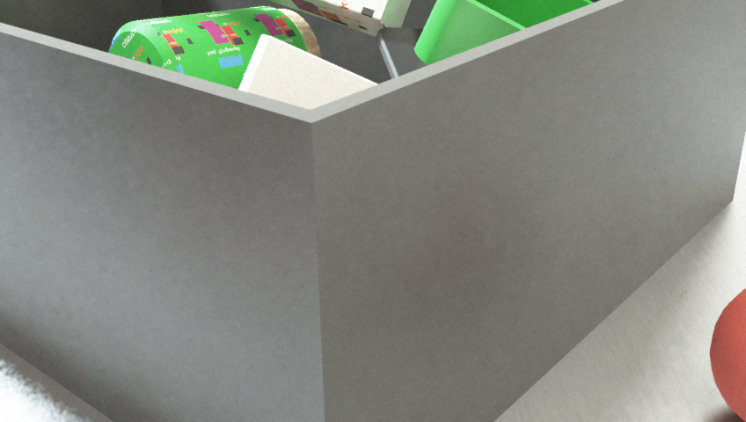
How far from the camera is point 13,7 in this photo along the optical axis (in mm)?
781

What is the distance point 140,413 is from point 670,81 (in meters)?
0.297

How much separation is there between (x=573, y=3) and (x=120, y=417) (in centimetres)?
37.3

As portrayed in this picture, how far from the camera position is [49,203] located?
35.5 cm

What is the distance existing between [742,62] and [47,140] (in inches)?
15.61

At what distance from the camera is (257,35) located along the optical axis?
0.634 m

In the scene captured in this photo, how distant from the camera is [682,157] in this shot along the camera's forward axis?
1.584 ft

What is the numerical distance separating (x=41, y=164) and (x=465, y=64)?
17.6 cm

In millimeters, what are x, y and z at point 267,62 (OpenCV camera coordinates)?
(-44, -62, 364)

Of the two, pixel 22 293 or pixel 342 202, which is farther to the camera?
pixel 22 293

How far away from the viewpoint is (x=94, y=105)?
30.7cm

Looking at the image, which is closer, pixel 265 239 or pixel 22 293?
pixel 265 239

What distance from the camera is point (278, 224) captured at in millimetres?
263

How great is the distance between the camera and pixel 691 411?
389 millimetres

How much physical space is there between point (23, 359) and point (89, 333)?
0.081 meters

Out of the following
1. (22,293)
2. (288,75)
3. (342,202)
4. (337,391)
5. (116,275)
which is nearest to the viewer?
(342,202)

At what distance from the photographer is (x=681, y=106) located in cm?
45.9

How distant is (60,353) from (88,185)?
109mm

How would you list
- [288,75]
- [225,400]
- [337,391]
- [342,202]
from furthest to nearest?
[288,75] → [225,400] → [337,391] → [342,202]

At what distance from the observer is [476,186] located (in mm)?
316

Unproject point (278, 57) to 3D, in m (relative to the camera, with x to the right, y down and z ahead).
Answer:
(-0.039, -0.064, 0.364)

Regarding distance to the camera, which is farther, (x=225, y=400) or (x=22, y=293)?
(x=22, y=293)

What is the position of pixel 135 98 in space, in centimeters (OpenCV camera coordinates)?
(-7.8, -3.7, 28.9)
